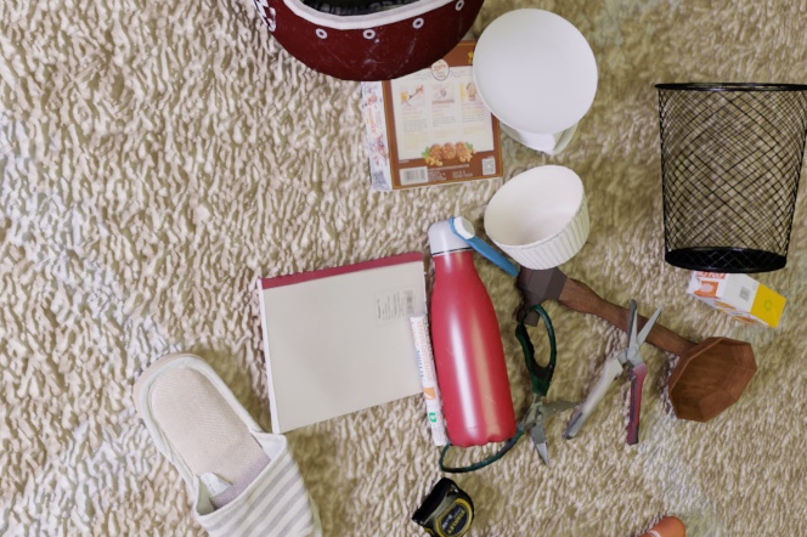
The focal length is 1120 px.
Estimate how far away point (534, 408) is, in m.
1.242
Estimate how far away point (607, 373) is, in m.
1.329
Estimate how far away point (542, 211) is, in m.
1.179
